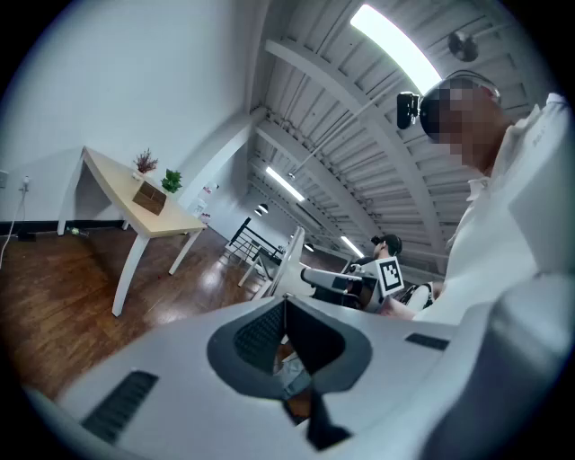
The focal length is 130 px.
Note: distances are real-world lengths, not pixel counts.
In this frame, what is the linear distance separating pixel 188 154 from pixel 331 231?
4.482m

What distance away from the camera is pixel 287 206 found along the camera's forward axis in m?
4.870

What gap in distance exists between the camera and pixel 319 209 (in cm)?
452.7

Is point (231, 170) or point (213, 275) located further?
point (231, 170)

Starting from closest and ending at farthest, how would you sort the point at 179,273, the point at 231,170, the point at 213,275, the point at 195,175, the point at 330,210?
the point at 179,273 → the point at 195,175 → the point at 213,275 → the point at 231,170 → the point at 330,210

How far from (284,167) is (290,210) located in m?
1.663

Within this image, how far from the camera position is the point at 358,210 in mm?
2913

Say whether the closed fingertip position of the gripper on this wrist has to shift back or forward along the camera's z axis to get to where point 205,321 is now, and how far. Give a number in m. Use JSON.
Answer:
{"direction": "back", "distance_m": 0.049}

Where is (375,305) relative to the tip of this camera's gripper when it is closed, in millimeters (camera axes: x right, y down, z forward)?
(137, 71, 75)

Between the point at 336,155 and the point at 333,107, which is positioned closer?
the point at 333,107

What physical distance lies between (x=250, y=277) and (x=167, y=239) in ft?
6.296

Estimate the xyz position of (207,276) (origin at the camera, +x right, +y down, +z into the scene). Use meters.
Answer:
(-1.229, 0.716, 1.854)

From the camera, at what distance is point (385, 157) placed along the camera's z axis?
5.245 ft

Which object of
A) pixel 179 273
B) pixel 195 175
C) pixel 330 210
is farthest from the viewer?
pixel 330 210

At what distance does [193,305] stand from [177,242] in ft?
4.680

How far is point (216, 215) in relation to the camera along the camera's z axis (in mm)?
4445

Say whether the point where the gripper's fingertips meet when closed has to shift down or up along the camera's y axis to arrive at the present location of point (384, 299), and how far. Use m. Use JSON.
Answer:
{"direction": "down", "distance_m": 0.066}

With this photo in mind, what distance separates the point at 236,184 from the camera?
4543 millimetres

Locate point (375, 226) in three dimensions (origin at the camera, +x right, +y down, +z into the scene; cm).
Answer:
(223.7, -7.6, 310.0)

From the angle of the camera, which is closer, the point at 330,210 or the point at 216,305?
the point at 216,305

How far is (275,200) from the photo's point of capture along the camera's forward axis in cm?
477.5

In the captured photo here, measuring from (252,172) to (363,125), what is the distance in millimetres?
4109

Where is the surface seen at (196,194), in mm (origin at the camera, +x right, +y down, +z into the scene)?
(-1669, -652, 2187)

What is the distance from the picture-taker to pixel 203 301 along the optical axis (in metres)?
1.309

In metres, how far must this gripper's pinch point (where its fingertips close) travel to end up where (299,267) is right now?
0.138

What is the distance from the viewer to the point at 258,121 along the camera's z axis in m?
2.180

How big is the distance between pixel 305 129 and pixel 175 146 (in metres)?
2.058
